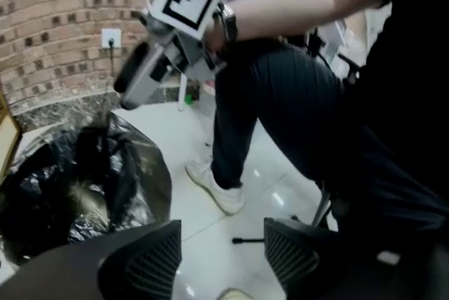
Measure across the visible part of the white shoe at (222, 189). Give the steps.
True size ≈ 24.1 cm
Endpoints: (194, 161), (241, 208)
Size in pixels = √((241 − 194)² + (208 − 161)²) = 66 px
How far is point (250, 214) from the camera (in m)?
0.48
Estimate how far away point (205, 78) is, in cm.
21.2
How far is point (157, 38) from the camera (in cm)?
14.0
